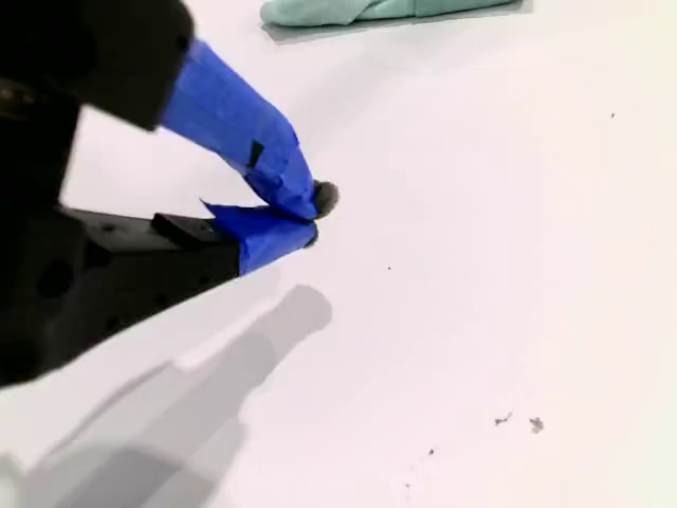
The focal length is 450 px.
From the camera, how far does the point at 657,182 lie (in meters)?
0.15

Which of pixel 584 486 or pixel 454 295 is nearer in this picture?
pixel 584 486

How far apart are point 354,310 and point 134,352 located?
0.232 feet

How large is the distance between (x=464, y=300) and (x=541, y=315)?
0.068ft

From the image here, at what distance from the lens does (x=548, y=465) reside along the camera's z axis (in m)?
0.10

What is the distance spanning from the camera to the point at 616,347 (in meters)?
0.11

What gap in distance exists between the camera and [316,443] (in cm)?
11.1

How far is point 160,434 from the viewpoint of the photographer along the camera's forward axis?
12.1 centimetres

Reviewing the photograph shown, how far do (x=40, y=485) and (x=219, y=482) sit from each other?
4.8cm

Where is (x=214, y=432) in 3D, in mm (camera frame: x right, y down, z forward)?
(-38, 53, 118)

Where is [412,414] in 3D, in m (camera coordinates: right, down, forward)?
(0.012, 0.045, 0.111)

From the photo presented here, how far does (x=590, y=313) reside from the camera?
122 millimetres

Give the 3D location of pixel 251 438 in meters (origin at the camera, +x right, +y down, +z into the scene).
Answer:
(-0.028, 0.053, 0.115)

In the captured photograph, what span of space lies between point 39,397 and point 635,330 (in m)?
0.17

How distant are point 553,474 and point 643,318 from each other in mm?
50

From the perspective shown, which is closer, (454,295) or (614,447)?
(614,447)

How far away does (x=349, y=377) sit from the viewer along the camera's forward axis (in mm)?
122

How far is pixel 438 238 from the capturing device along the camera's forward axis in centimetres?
15.5

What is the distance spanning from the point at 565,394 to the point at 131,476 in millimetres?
106

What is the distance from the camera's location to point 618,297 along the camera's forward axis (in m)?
0.12
